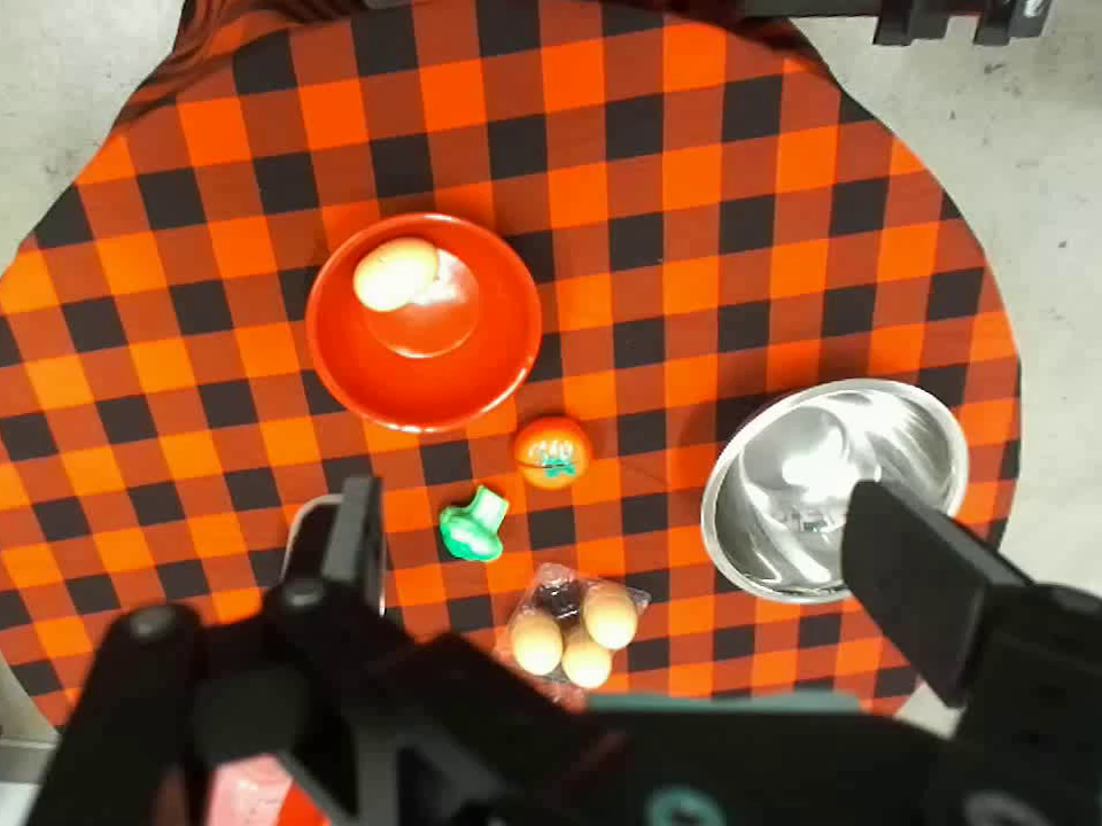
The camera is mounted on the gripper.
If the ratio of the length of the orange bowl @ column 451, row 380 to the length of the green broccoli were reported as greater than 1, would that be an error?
No.
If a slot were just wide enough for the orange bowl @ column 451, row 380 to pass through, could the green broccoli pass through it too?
Yes.
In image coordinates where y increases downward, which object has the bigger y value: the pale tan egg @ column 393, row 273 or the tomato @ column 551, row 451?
The tomato.
